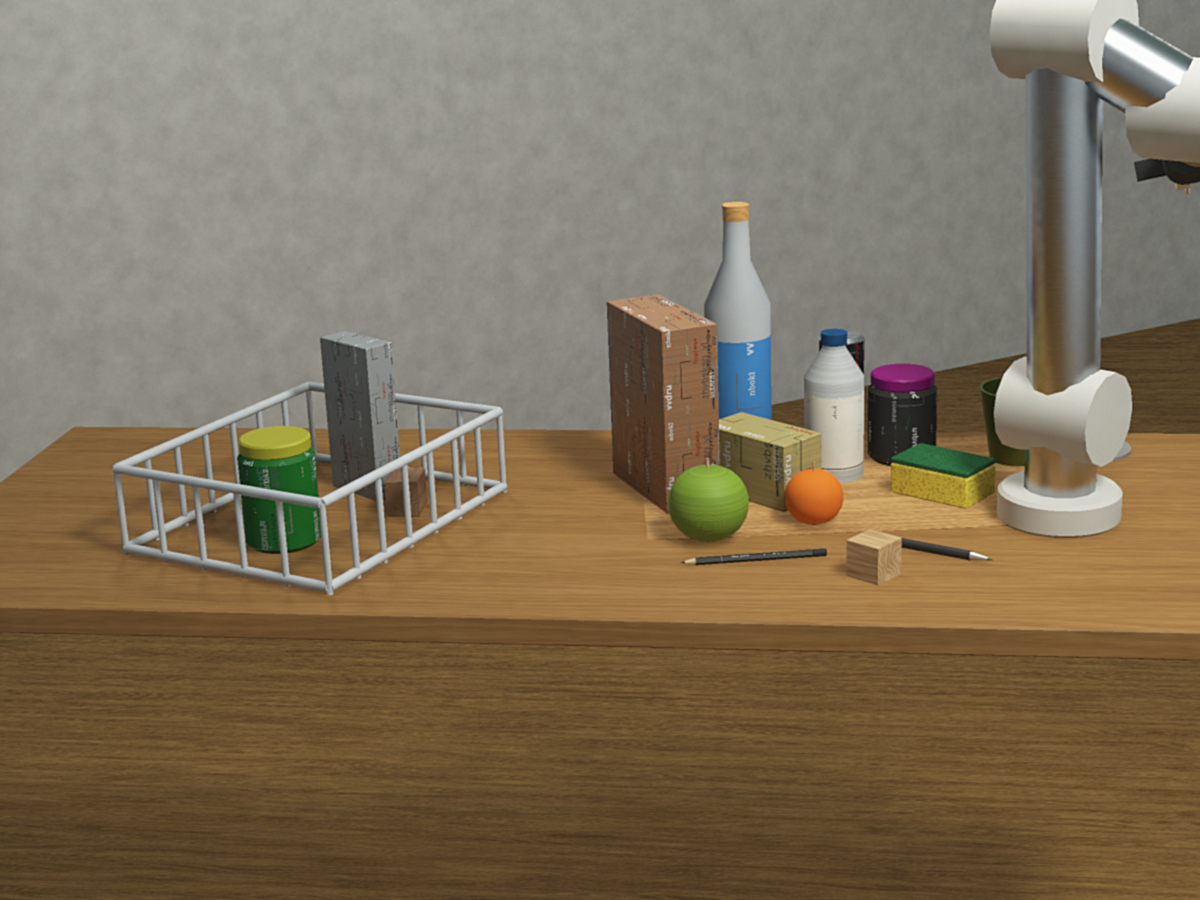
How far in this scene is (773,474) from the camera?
2023 mm

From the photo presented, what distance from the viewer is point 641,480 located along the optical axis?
6.853 feet

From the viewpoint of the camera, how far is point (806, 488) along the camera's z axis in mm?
1958

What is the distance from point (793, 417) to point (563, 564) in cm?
357.1

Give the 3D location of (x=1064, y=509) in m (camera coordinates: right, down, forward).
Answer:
(0.474, 0.061, 1.910)

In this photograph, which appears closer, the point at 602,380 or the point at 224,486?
the point at 224,486

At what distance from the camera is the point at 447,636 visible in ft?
5.913

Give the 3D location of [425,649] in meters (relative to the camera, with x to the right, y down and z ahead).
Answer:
(-0.371, 0.424, 3.979)

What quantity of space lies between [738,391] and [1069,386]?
403 millimetres

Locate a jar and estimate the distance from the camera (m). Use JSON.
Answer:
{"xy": [282, 472], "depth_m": 1.934}

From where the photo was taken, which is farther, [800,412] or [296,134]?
[800,412]

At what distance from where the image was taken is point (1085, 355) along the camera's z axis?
188.4cm

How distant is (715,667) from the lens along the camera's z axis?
3838 millimetres

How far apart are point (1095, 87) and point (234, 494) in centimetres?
92.8

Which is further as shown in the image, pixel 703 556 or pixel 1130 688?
pixel 1130 688

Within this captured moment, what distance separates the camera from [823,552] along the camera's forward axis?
6.223ft

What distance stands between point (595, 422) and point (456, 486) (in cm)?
324.7

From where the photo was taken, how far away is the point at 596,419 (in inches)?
207.65
